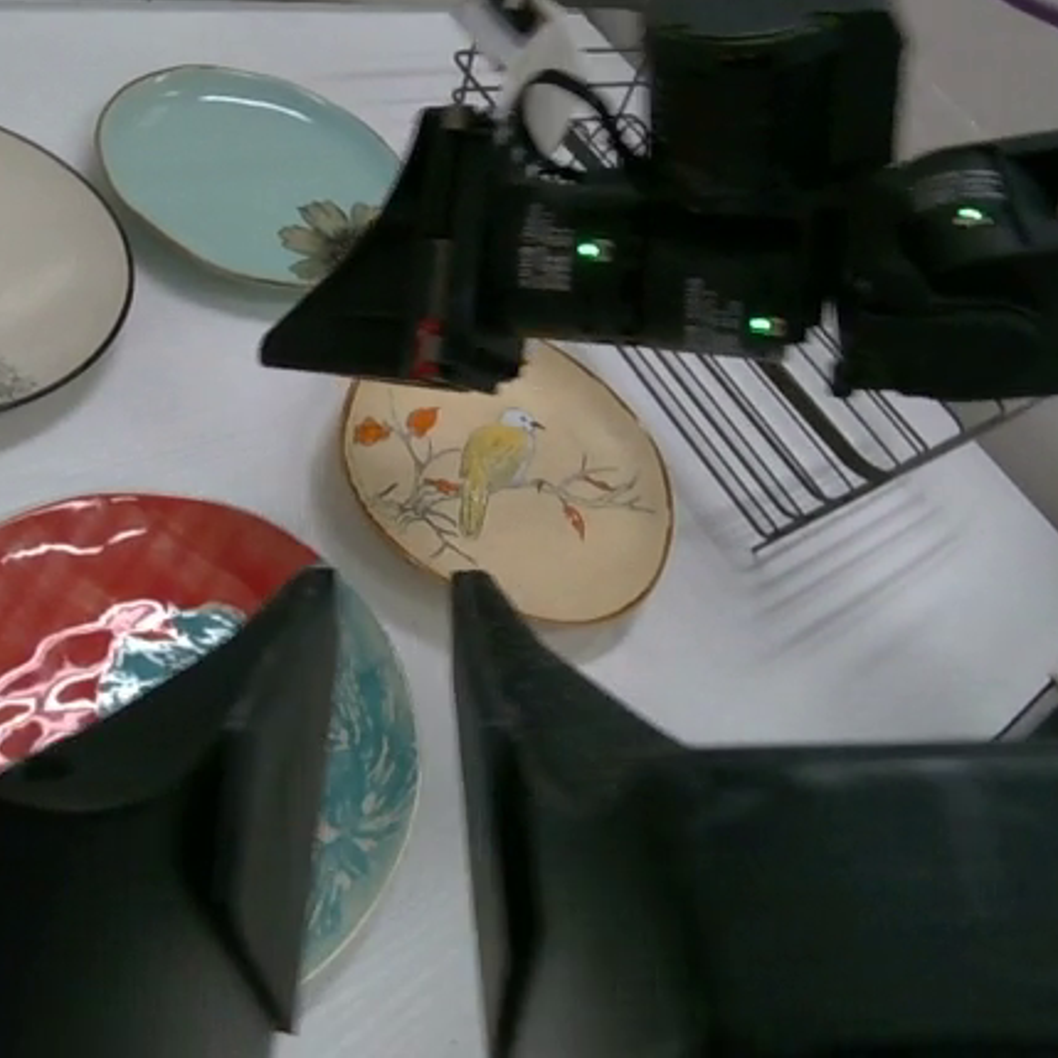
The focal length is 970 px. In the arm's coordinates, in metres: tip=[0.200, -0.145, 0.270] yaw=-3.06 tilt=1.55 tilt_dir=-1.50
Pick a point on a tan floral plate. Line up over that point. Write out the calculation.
Tan floral plate: pixel (506, 479)
Spot straight below the gripper: (149, 949)
Error right in the image ≈ 0.151 m
Error up in the image ≈ 0.248 m
Image right, in the arm's axes = (cos(yaw), sin(yaw)) = (cos(-3.06), sin(-3.06)) = (-0.997, -0.082)
Image up, in the arm's axes = (-sin(yaw), cos(yaw)) = (0.082, -0.997)
Move = error right * image right + error up * image up = 0.151 * (-0.997, -0.082) + 0.248 * (0.082, -0.997) = (-0.130, -0.260) m
Goal = tip + move = (0.200, -0.145) + (-0.130, -0.260) = (0.070, -0.405) m
Length of the move = sqrt((-0.130)^2 + (-0.260)^2) = 0.291 m
Already lined up (within 0.02 m)? 0.291 >= 0.02, so no
